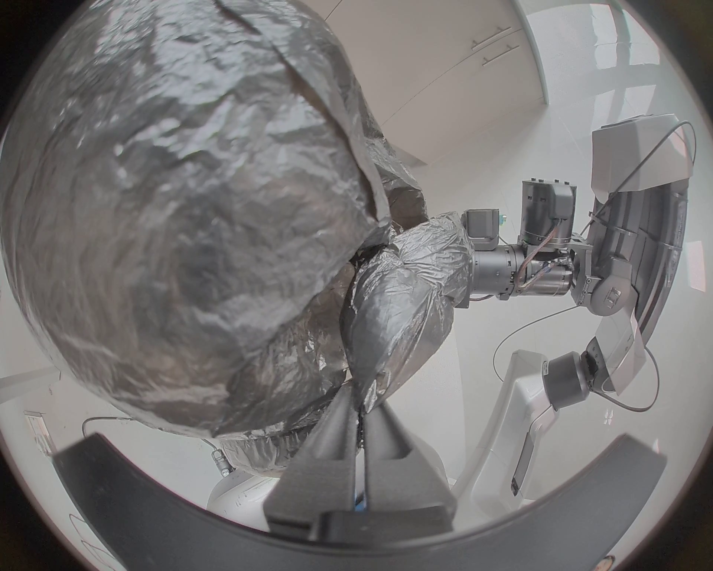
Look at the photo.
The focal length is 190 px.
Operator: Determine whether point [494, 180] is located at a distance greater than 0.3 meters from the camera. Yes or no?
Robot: yes
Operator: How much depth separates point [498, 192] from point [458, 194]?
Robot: roughly 0.146 meters
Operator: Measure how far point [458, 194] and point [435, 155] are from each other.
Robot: roughly 0.235 meters
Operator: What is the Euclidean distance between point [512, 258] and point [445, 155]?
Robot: roughly 0.946 meters
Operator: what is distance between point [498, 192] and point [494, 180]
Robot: roughly 0.057 meters
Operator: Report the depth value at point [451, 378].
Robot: roughly 0.853 meters
